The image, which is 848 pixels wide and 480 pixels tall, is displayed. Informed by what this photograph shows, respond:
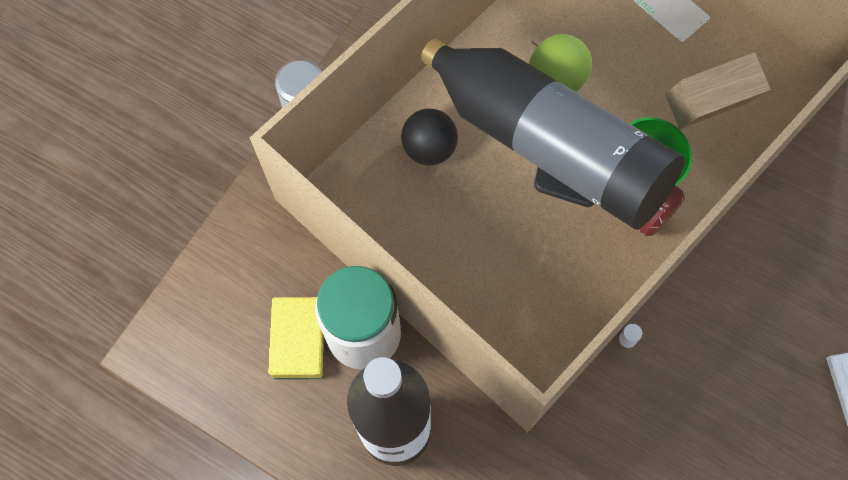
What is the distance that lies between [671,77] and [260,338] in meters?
0.592

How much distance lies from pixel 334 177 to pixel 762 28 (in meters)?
0.571

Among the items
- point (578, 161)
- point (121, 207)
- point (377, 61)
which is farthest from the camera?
point (121, 207)

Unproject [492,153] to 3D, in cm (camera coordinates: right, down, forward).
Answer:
(8.3, -10.4, 116.1)

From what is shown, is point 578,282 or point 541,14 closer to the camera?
point 578,282

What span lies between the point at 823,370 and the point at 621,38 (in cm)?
46.6

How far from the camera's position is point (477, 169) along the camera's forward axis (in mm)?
1154

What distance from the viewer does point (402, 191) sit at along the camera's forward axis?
45.11 inches

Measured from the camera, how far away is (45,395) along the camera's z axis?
177.5 centimetres

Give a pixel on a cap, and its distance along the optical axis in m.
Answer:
(630, 335), 1.057 m

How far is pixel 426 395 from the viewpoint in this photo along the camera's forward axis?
87.4cm

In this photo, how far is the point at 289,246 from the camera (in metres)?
1.127

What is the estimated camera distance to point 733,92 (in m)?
1.015

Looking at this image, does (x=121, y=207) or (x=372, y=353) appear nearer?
(x=372, y=353)

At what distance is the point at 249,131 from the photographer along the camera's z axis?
1950 millimetres

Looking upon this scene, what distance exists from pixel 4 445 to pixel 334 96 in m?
1.093

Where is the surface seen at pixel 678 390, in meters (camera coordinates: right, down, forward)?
(0.282, 0.167, 1.067)

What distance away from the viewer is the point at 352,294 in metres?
0.966

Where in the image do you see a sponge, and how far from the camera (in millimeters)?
(295, 339), 1059 millimeters
